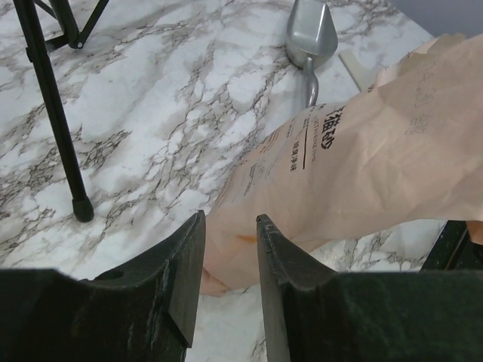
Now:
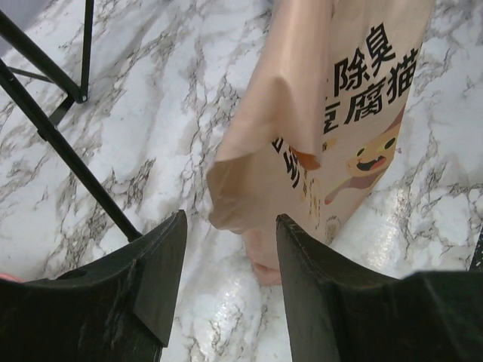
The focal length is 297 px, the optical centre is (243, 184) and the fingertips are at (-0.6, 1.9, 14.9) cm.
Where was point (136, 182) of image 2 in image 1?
[102, 148]
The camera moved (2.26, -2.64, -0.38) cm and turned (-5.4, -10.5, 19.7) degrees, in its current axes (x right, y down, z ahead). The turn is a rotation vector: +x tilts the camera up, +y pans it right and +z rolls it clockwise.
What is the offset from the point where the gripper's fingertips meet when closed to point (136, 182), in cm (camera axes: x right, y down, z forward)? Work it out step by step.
Same point in image 1: (102, 148)
Lens distortion: small
Corrected for the turn = (102, 148) rotated by (5.4, 10.5, -19.7) degrees = (154, 161)
Disparity in y = 161 - 182 = -21 px
Pixels from centre = 161 - 184 = -23 px
Depth = (focal length × move down - pixels from centre × move ahead) / disparity = (297 × (-2.64) - (-23) × (-0.38)) / (-21) = (-784.08 - 8.74) / (-21) = -792.82 / (-21) = 37.8 cm
Right of the camera = (x - centre x) × depth / focal length = (136 - 243) × 37.8 / 297 = -13.6 cm
Down from the camera = (y - centre y) × depth / focal length = (182 - 184) × 37.8 / 297 = -0.3 cm
From the fingertips = (right, down, depth) - fingertips = (-13.6, -0.3, 37.8) - (-0.6, 1.9, 14.9) = (-13.0, -2.2, 22.9) cm
If I closed now, would that point be between the fingertips? no
